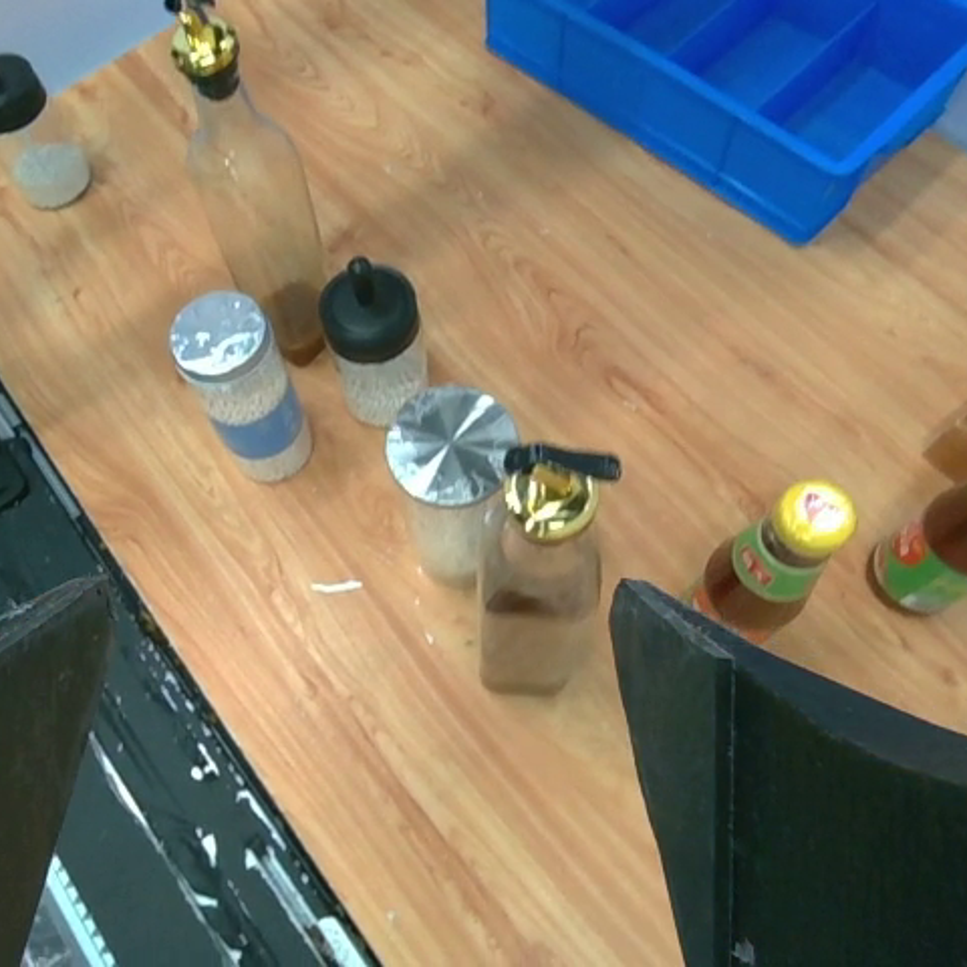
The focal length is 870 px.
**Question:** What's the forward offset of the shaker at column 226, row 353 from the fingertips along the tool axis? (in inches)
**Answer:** 11

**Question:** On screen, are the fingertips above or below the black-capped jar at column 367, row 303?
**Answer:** below

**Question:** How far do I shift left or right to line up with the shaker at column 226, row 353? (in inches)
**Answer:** left 3

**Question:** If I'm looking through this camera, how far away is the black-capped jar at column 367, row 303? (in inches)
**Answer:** 21

